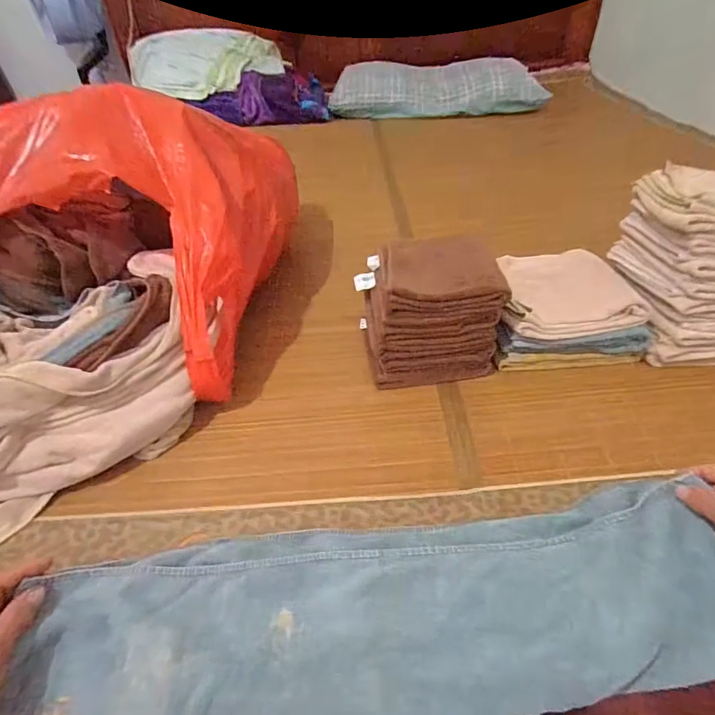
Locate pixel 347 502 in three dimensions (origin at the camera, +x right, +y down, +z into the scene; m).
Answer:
(-0.010, 0.147, 0.464)

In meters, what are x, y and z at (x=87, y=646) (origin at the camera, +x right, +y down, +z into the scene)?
(-0.222, 0.238, 0.378)

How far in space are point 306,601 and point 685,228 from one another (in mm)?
533

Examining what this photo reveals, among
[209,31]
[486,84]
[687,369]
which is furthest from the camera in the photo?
[209,31]

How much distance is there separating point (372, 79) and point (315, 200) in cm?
68.6

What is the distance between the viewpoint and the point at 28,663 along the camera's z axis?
0.364 m

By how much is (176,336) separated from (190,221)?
0.131 metres

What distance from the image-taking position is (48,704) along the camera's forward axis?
361 mm

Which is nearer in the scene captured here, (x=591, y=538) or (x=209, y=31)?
(x=591, y=538)

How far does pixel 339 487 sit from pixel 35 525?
305mm

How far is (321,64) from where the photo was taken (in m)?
1.717

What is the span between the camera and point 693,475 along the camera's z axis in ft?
1.362

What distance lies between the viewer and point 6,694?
0.348 meters

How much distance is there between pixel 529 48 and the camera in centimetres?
176.7

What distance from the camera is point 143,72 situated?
4.754 ft

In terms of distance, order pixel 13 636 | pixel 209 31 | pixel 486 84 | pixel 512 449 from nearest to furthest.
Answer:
pixel 13 636
pixel 512 449
pixel 486 84
pixel 209 31

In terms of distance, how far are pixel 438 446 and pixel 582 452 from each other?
14.9 cm

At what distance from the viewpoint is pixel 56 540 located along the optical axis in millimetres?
446

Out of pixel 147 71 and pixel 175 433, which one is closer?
pixel 175 433

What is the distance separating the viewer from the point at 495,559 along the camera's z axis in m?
0.405

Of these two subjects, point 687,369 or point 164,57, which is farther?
point 164,57

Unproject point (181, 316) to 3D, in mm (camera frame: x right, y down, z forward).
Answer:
(-193, -45, 505)

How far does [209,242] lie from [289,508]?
30.4 cm
